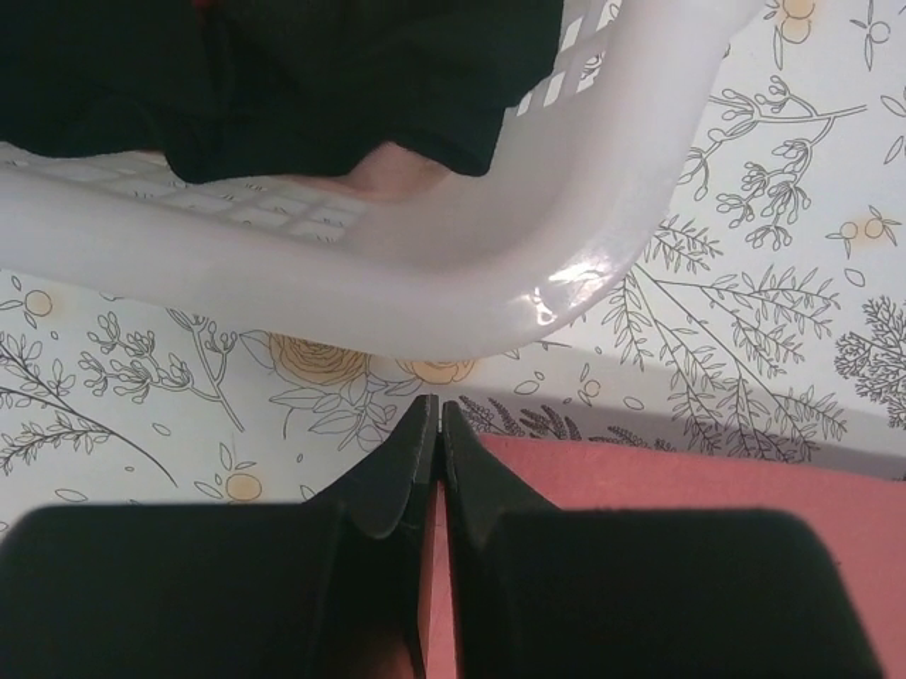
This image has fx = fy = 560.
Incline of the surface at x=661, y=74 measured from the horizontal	14°
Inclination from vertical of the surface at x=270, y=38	41°
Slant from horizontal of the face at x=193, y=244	18°
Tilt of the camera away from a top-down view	10°
